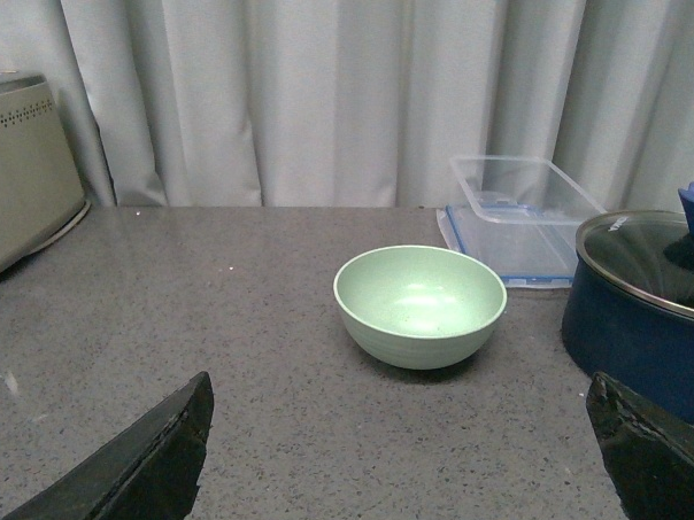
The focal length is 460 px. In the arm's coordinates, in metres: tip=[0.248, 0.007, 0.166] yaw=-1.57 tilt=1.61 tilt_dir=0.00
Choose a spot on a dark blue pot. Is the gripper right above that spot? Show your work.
Dark blue pot: at (652, 303)
Spot straight below the gripper: below the picture
Error right in the picture ≈ 0.182 m
Error up in the picture ≈ 0.175 m
Picture right, in the arm's axes = (cos(yaw), sin(yaw)) = (cos(-1.57), sin(-1.57)) = (0.001, -1.000)
Picture up, in the arm's axes = (-sin(yaw), cos(yaw)) = (1.000, 0.001)
Move = error right × picture right + error up × picture up = 0.182 × (0.001, -1.000) + 0.175 × (1.000, 0.001) = (0.175, -0.182) m
Target = tip + move = (0.248, 0.007) + (0.175, -0.182) = (0.423, -0.175) m
Length of the move = √(0.175² + (-0.182)²) = 0.252 m
Lined up (within 0.02 m)? 0.252 ≥ 0.02, so no
